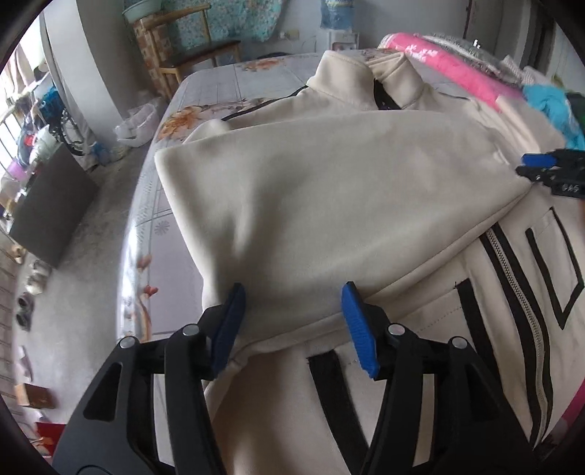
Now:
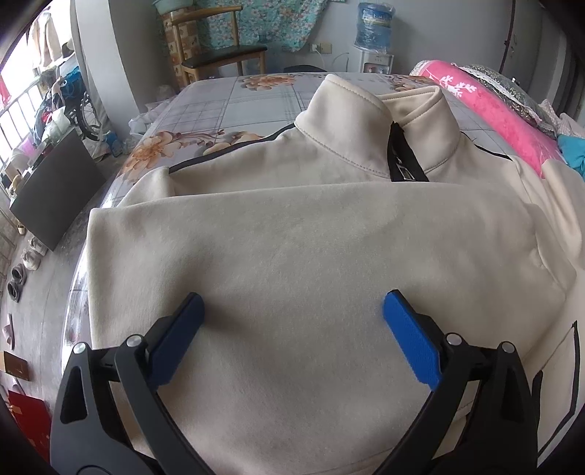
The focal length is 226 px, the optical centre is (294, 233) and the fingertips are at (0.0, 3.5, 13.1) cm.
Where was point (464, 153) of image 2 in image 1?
[429, 96]
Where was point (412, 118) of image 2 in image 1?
[386, 75]
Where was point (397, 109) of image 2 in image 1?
[374, 72]
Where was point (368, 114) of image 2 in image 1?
[358, 73]
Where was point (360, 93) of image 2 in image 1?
[351, 60]
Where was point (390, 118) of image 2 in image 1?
[372, 76]
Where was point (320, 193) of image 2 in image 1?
[341, 118]
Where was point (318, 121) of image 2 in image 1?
[325, 81]
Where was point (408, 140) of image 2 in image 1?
[387, 90]
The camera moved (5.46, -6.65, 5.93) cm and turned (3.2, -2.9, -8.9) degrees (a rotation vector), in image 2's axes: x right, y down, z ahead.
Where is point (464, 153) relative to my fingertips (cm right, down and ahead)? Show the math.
Match in image 1: (429, 96)
Lens distortion: too large to triangulate
Estimated depth ≈ 17.7 cm
Right of the camera ≈ 18.1 cm
Down from the camera ≈ -8.4 cm
Offset = (right, down, depth) − fingertips = (18.1, -8.4, 17.7) − (0.0, 3.5, 13.1) = (18.1, -11.9, 4.6) cm
Between the fingers? no
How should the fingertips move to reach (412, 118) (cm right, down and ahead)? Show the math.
Match in image 1: (386, 75)
Lens distortion: too large to triangulate
Estimated depth ≈ 16.9 cm
Right of the camera ≈ 11.0 cm
Down from the camera ≈ -10.6 cm
Offset = (right, down, depth) − fingertips = (11.0, -10.6, 16.9) − (0.0, 3.5, 13.1) = (11.0, -14.1, 3.8) cm
Between the fingers? no
